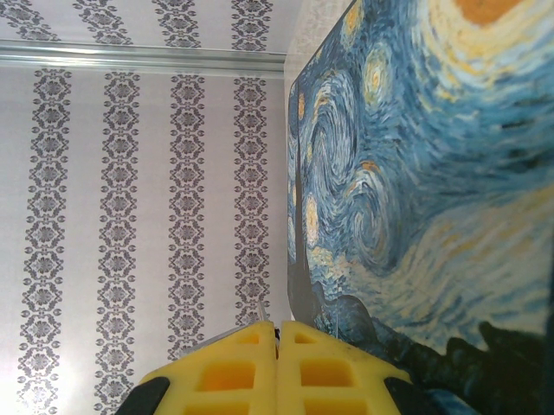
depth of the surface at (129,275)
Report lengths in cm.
67.0 cm

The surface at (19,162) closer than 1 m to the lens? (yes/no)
yes

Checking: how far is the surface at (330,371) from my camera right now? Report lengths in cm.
7.2 cm

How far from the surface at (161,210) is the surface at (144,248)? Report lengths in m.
0.083 m

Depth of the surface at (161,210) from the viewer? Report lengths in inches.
27.2 in

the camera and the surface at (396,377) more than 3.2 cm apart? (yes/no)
yes

